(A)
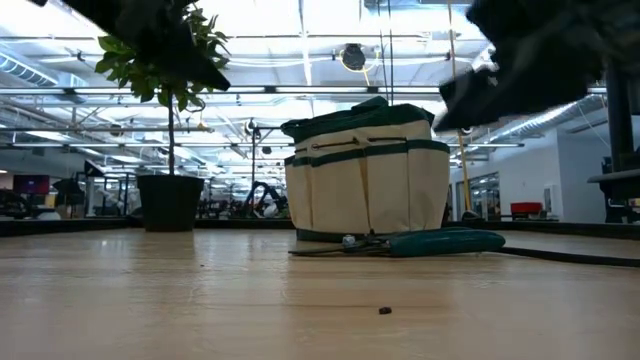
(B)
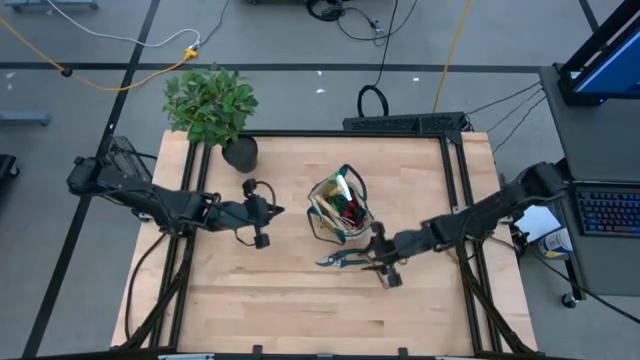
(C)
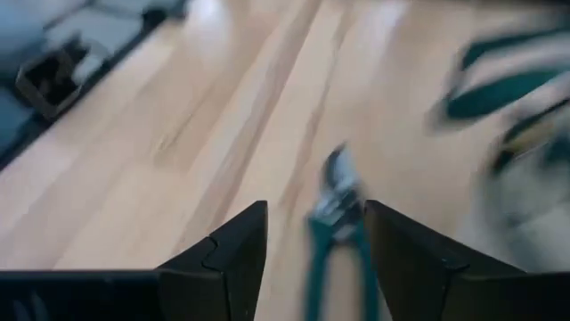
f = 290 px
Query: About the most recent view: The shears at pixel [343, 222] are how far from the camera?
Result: Along the camera's viewing axis, the shears at pixel [343, 222] are 211 millimetres out.
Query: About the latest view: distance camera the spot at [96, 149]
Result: The spot at [96, 149] has a depth from the camera of 248 millimetres.
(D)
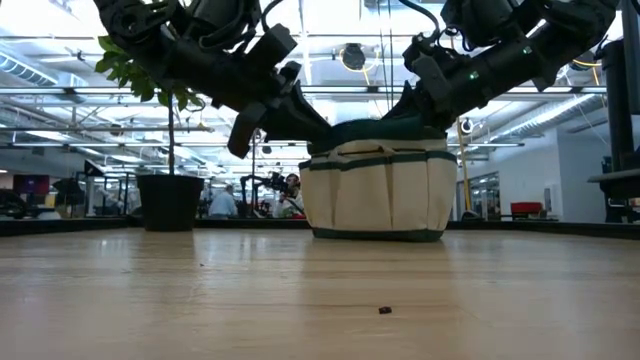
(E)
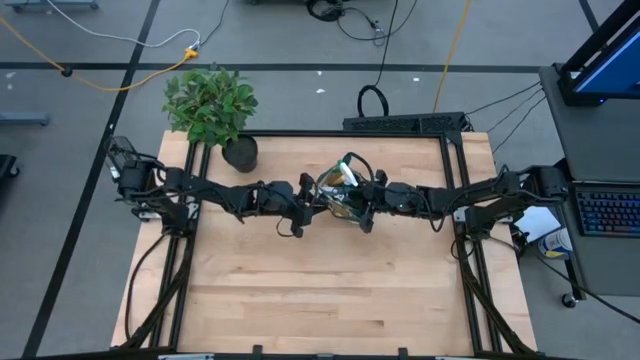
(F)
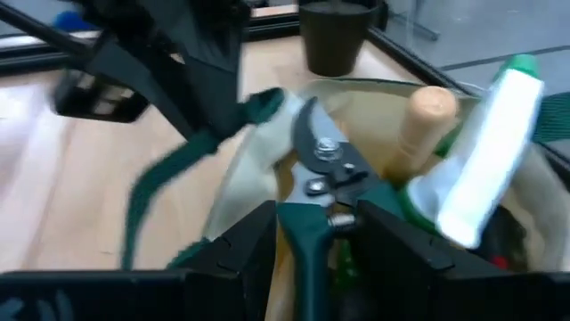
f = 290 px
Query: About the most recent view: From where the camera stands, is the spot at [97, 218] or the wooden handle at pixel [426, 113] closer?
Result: Of the spot at [97, 218] and the wooden handle at pixel [426, 113], the one in front from the camera's view is the wooden handle at pixel [426, 113].
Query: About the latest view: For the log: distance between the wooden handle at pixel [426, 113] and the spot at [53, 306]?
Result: The real-world distance between the wooden handle at pixel [426, 113] and the spot at [53, 306] is approximately 110 millimetres.
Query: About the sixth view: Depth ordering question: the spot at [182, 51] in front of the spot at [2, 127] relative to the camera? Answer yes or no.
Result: yes
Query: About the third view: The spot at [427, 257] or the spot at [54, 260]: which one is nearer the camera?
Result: Comparing the spot at [427, 257] with the spot at [54, 260], the nearer to the camera is the spot at [427, 257].
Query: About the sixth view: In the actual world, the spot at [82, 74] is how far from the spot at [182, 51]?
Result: The straight-line distance between the spot at [82, 74] and the spot at [182, 51] is 87 millimetres.
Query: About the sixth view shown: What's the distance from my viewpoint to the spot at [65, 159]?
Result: The camera's distance to the spot at [65, 159] comes out to 322 millimetres.
